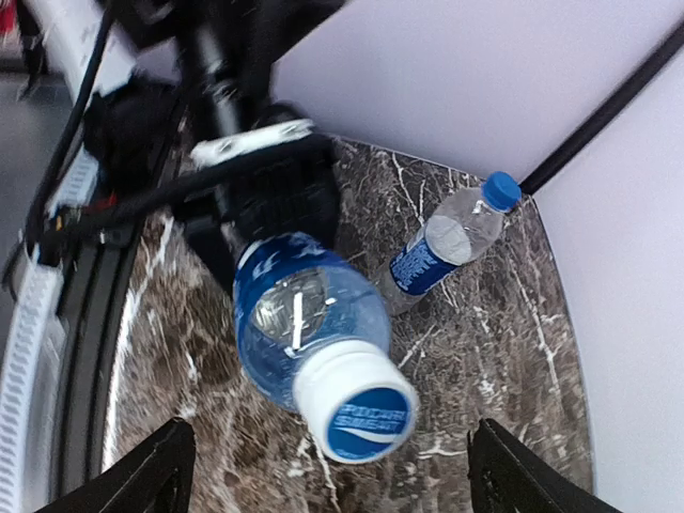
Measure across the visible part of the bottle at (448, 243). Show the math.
Physical size ~ 5.4 cm
Endpoints: (427, 222), (467, 262)
Size in pixels = sqrt((467 - 427)**2 + (262 - 222)**2) = 57 px
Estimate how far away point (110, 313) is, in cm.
33.8
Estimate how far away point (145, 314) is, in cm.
35.2
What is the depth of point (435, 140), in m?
0.651
